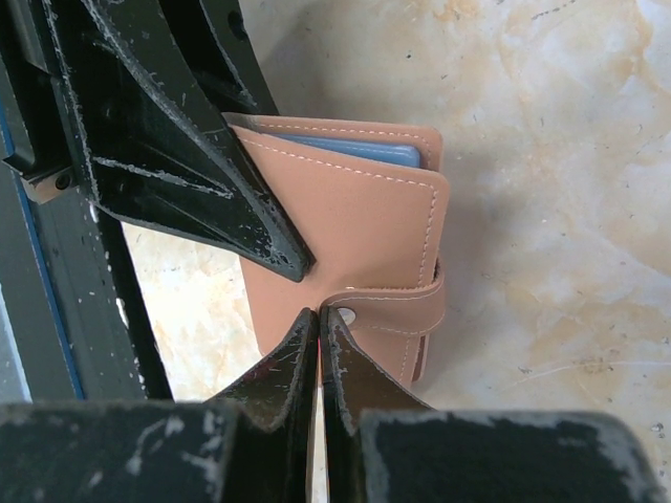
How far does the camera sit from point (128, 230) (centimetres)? About 25.9 centimetres from the camera.
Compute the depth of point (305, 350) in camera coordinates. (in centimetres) Estimated at 10.5 centimetres.
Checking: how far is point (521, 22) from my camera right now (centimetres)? About 15.5 centimetres.
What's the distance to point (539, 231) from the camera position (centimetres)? 15.8 centimetres from the camera.
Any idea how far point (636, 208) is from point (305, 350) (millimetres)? Around 116 millimetres.
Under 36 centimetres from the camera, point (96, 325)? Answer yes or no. Yes
